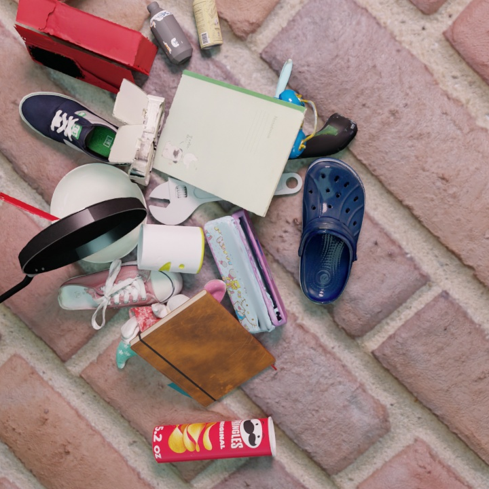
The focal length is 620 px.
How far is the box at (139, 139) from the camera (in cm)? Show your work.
Opposite edges: (151, 94), (131, 179)
True size across the line of sight ≈ 14.3 cm
Size in pixels = √((151 − 131)² + (179 − 94)²) = 87 px
Depth = focal length × true size ÷ size in pixels = 620 × 14.3 ÷ 87 = 101.9 cm
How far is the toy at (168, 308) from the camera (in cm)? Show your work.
Opposite edges: (120, 332), (225, 283)
True size across the line of sight ≈ 20.3 cm
Size in pixels = √((225 − 120)² + (332 − 283)²) = 116 px
Depth = focal length × true size ÷ size in pixels = 620 × 20.3 ÷ 116 = 108.5 cm
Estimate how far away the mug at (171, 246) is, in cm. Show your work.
Opposite edges: (137, 248), (204, 248)
True size across the line of sight ≈ 11.8 cm
Size in pixels = 204 − 137 = 67 px
Depth = focal length × true size ÷ size in pixels = 620 × 11.8 ÷ 67 = 109.2 cm
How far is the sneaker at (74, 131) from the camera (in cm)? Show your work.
Opposite edges: (20, 100), (113, 141)
True size across the line of sight ≈ 18.1 cm
Size in pixels = √((113 − 20)² + (141 − 100)²) = 102 px
Depth = focal length × true size ÷ size in pixels = 620 × 18.1 ÷ 102 = 110.0 cm
